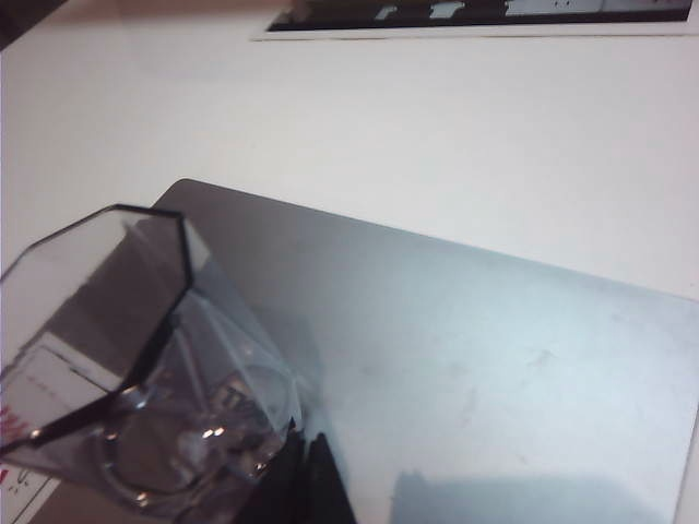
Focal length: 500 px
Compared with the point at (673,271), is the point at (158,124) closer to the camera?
No

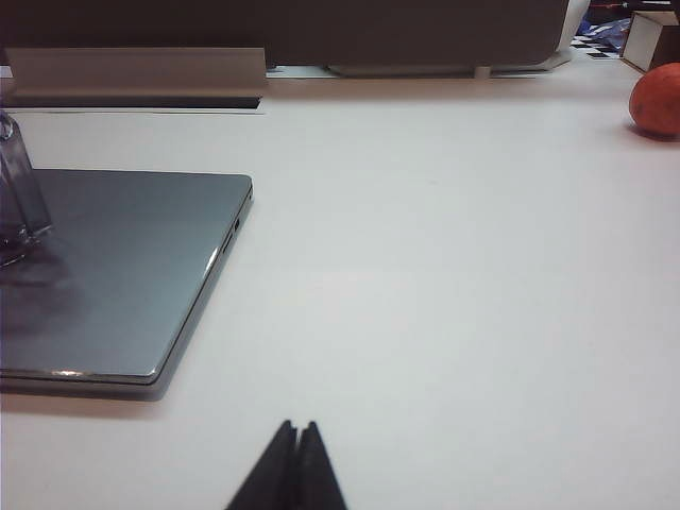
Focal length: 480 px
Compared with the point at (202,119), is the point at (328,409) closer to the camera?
Yes

